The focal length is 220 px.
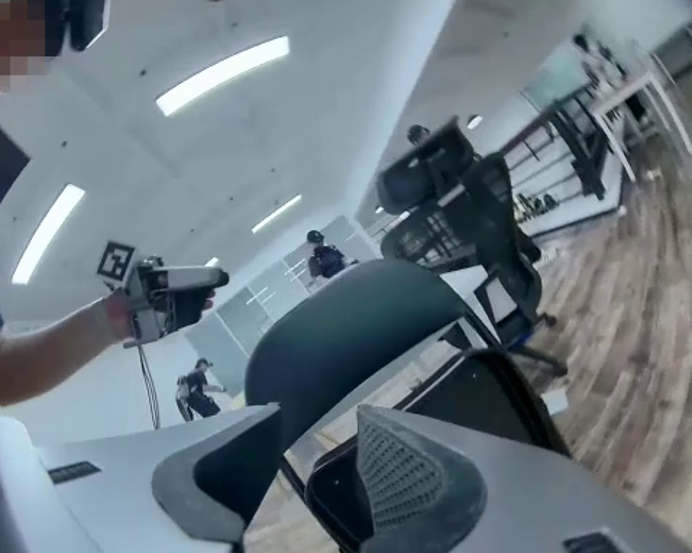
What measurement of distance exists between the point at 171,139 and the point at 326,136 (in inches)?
120.90

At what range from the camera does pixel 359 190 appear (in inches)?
182.58

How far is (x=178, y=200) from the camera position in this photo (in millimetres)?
2879

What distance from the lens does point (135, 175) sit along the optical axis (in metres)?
1.954

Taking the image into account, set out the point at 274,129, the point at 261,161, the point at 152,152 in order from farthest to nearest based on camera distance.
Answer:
the point at 261,161, the point at 274,129, the point at 152,152

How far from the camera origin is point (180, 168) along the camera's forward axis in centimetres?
246.5

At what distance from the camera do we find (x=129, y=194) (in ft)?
6.750

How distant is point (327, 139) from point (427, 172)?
15.000ft

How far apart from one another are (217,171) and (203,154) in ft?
1.587

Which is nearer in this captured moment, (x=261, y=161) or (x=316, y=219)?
(x=261, y=161)

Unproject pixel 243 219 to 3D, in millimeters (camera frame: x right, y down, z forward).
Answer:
(-2349, -1380, 4741)

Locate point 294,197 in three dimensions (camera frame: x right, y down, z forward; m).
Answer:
(-1.030, -1.646, 4.350)

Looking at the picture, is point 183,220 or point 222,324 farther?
point 222,324

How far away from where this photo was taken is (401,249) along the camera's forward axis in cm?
69.7

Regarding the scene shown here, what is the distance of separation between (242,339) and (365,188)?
4334mm

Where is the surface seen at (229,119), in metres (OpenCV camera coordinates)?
(-1.511, -2.195, 2.429)

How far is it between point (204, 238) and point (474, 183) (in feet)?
16.365

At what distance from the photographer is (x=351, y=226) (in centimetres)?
534.9

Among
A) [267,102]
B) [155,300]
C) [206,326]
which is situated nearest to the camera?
[155,300]

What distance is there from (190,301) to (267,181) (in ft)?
15.216

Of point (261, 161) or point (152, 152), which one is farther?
point (261, 161)

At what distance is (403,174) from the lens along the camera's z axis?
1.813 ft

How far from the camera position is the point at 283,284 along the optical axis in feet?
16.210
